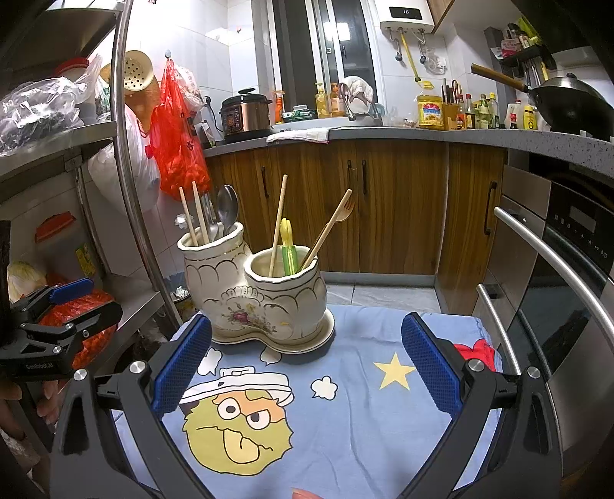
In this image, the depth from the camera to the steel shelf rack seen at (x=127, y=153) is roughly 385 millimetres.
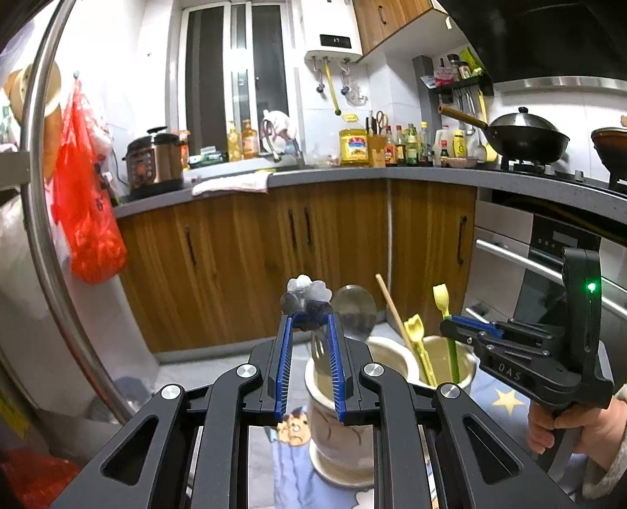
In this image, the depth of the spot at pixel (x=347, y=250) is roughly 1066 millimetres.
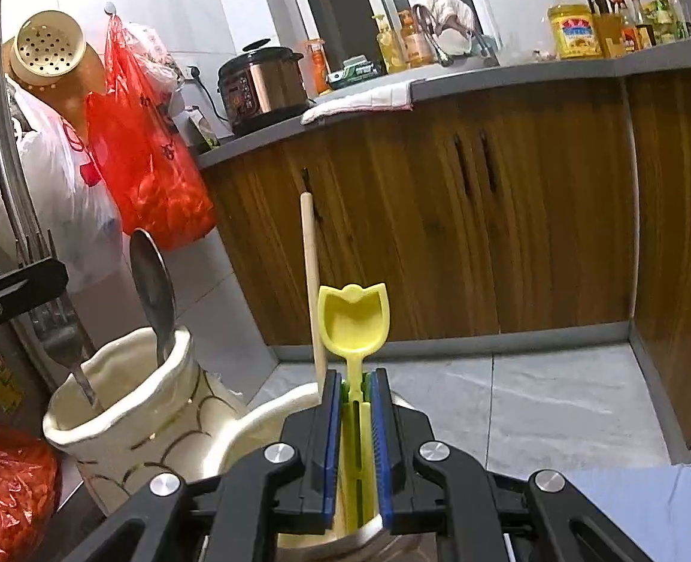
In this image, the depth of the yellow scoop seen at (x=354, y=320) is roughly 132 millimetres.
